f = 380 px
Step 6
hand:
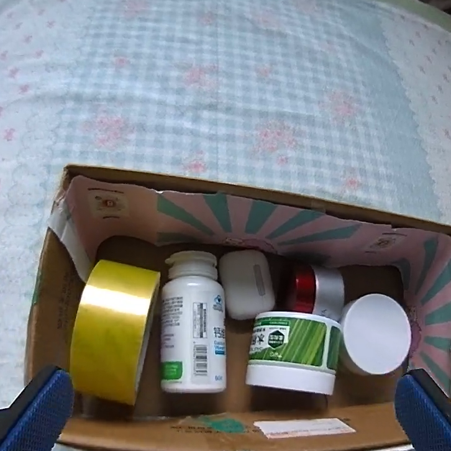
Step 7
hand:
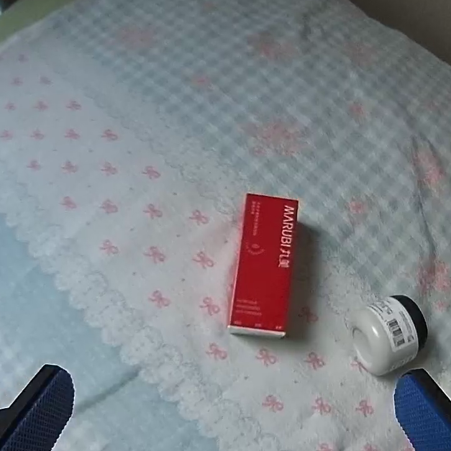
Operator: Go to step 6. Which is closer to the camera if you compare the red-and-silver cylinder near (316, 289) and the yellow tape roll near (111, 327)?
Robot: the yellow tape roll
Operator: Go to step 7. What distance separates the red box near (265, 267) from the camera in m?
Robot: around 0.276 meters
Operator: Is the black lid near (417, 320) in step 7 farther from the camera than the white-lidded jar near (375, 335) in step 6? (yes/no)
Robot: no
